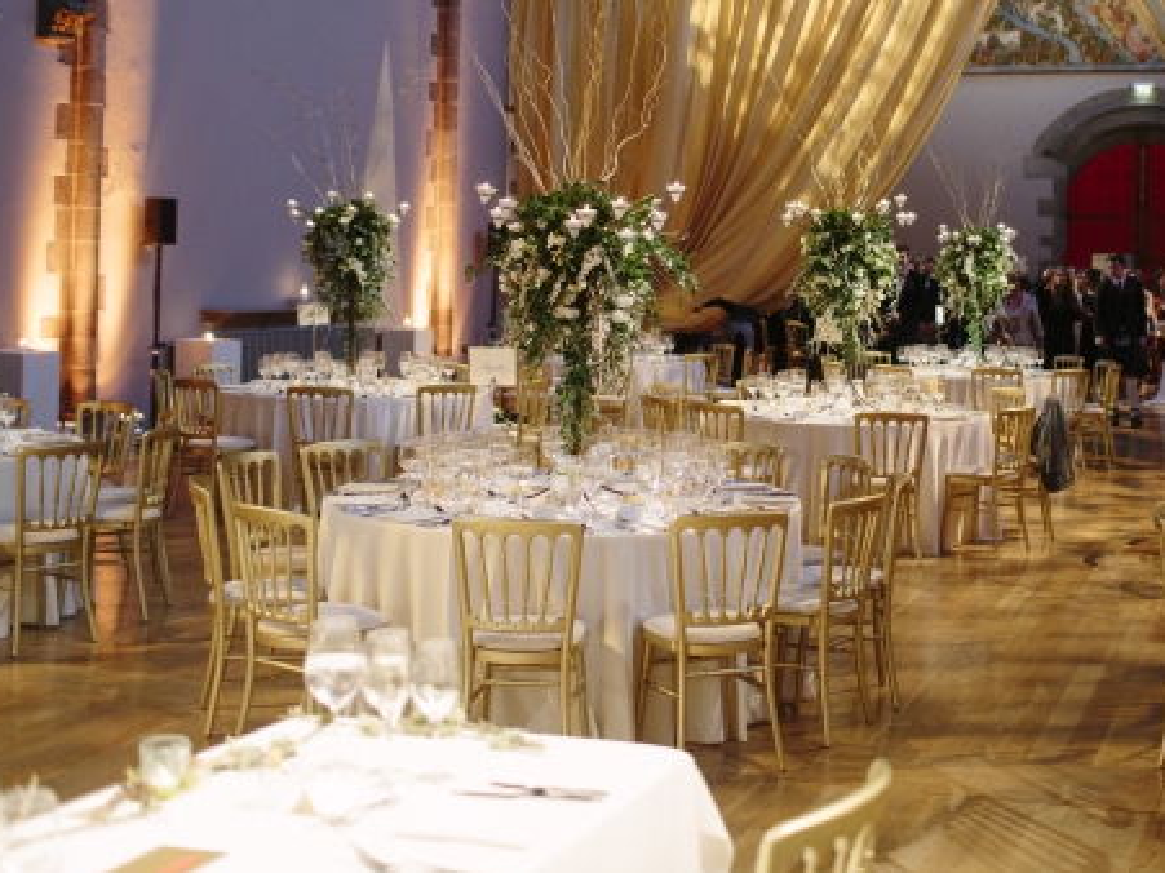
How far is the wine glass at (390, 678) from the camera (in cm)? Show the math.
Endpoints: (392, 626), (387, 729)
Real size: about 15.6 cm
Size in the image = sqrt((392 - 387)^2 + (729 - 626)^2) = 103 px
Focal length: about 1740 px
Depth = focal length * real size / size in the image = 1740 * 15.6 / 103 = 263.5 cm
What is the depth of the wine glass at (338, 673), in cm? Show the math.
Endpoints: (332, 616), (332, 719)
Real size: about 15.7 cm
Size in the image = 719 - 616 = 103 px
Depth = focal length * real size / size in the image = 1740 * 15.7 / 103 = 265.2 cm
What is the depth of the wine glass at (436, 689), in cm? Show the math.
Endpoints: (437, 637), (437, 729)
Real size: about 14.4 cm
Size in the image = 729 - 637 = 92 px
Depth = focal length * real size / size in the image = 1740 * 14.4 / 92 = 272.3 cm
